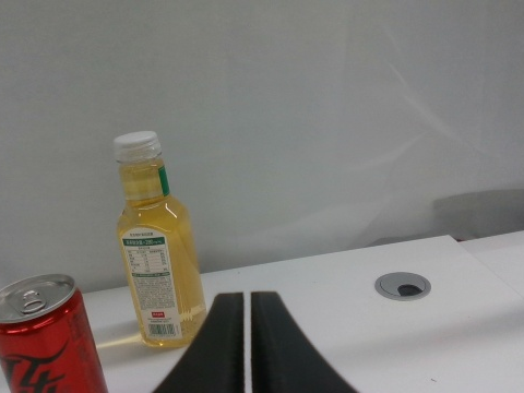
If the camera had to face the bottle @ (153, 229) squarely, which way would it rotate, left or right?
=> Left
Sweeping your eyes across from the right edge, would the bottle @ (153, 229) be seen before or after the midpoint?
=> After
